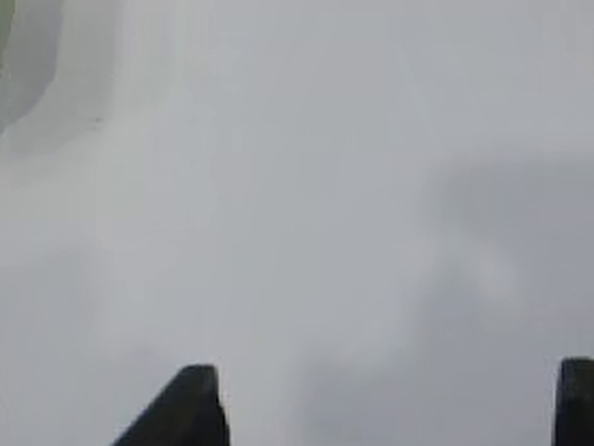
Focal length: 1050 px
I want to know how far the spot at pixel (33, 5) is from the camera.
Close to 47.5cm.
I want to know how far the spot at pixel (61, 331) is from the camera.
Close to 38.4cm.
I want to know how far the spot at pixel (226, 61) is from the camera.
Close to 45.2cm.
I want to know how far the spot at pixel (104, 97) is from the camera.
Close to 44.4cm.
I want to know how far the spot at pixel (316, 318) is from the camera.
Close to 38.2cm.
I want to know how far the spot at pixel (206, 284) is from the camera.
Close to 39.2cm.
